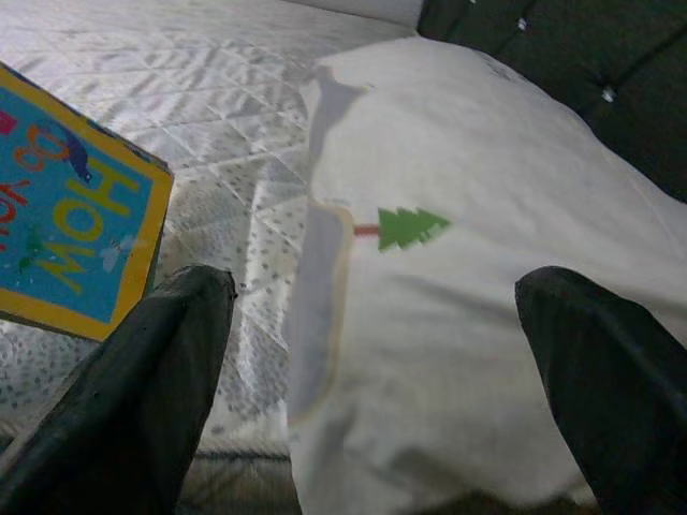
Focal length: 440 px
Q: The surface at column 564, row 292 and the surface at column 365, row 190: distance?
A: 24.1cm
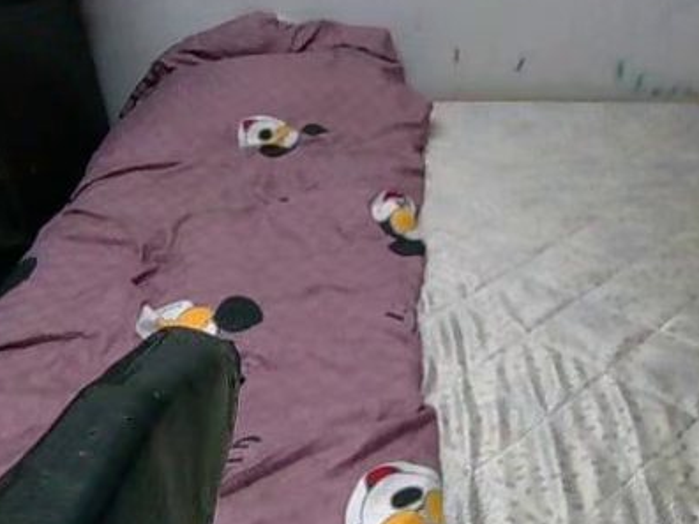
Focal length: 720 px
Q: The surface at column 623, row 274 and the surface at column 601, row 150: distance?
A: 36.4cm
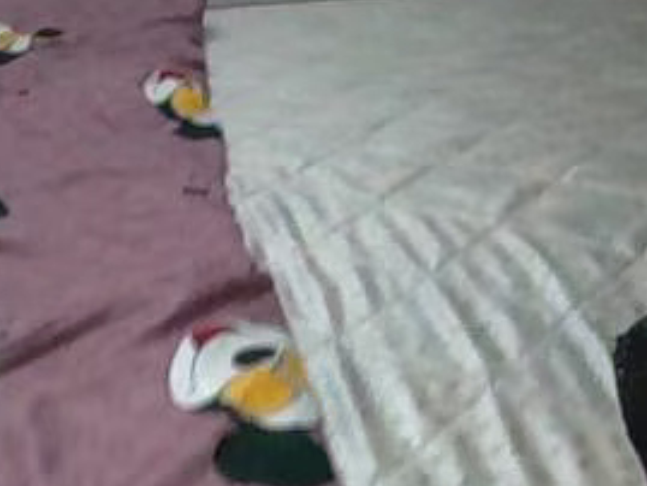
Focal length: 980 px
Q: The surface at column 248, row 378 and the surface at column 337, row 282: distance?
A: 15.5cm
